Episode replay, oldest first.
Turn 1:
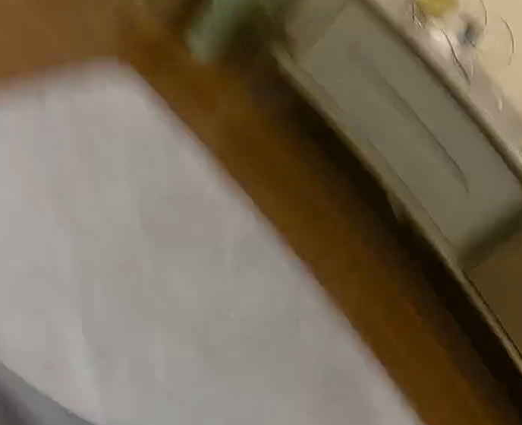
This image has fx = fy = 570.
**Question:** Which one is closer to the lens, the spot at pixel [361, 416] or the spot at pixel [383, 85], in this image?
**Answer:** The spot at pixel [361, 416].

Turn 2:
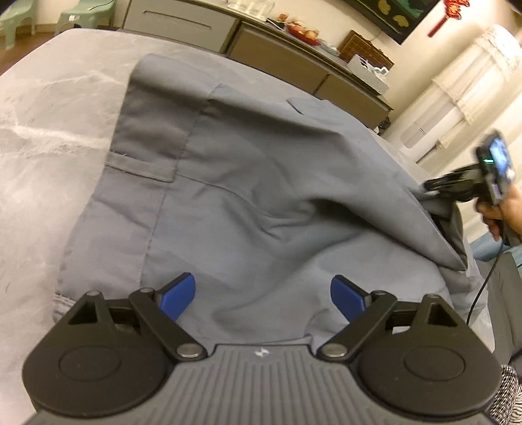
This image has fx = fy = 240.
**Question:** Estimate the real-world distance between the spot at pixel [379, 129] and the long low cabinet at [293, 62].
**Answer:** 3.5 ft.

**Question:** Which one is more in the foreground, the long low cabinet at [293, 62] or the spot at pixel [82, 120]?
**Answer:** The spot at pixel [82, 120].

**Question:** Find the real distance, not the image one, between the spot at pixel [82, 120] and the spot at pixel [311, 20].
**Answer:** 5.4 ft.

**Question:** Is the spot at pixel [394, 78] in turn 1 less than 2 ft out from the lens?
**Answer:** No.

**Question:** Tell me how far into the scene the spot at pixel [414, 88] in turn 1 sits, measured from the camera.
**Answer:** 3.9 ft.

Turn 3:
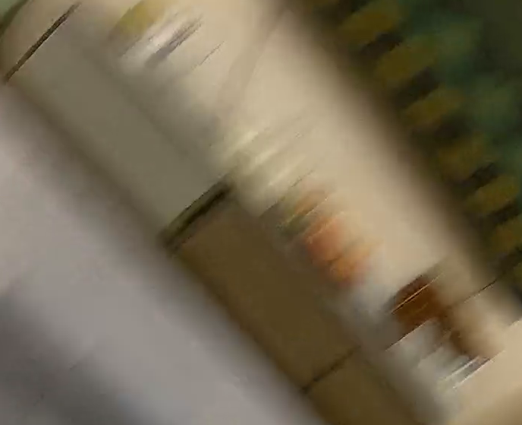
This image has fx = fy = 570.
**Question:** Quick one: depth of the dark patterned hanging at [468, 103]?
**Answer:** 5.3 ft.

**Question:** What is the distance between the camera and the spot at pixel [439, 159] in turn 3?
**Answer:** 5.5 ft.

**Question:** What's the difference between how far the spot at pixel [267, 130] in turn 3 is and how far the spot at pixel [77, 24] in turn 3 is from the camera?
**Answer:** 0.8 ft.

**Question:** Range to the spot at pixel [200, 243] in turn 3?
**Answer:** 4.8 ft.

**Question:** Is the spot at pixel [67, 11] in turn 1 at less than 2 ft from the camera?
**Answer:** No.

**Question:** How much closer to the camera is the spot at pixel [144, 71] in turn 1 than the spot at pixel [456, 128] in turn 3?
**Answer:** 1.0 ft.

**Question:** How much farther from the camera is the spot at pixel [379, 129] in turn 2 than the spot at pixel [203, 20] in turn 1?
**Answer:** 1.2 ft.

